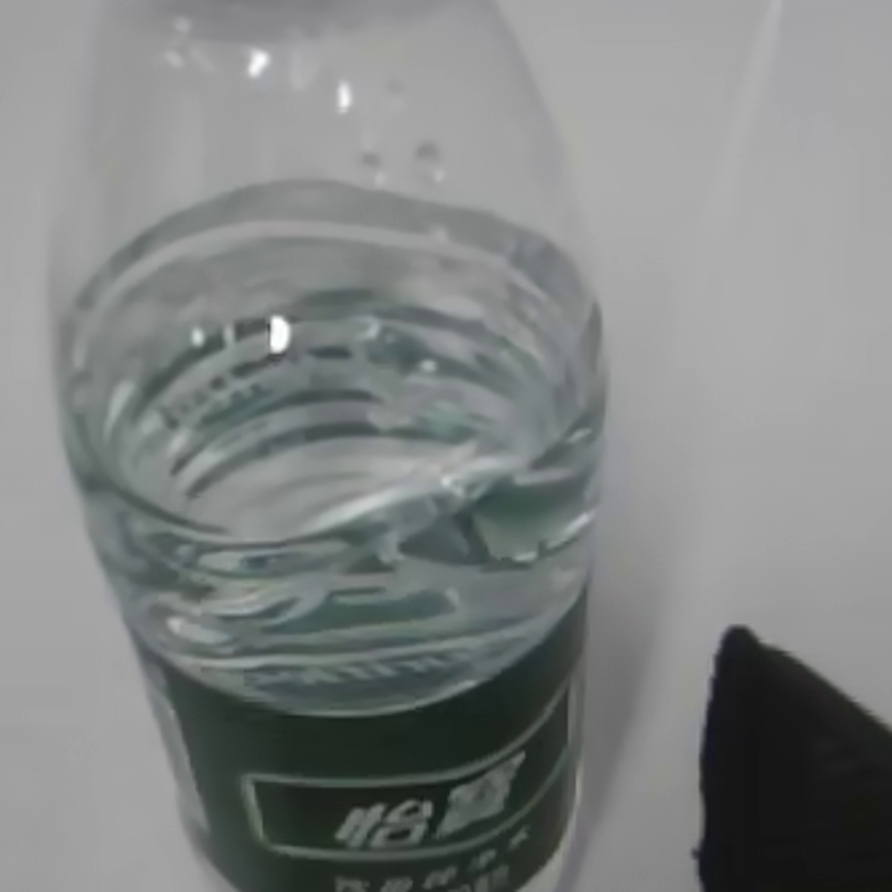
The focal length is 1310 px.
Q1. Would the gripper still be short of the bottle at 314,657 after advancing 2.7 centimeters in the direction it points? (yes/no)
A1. No

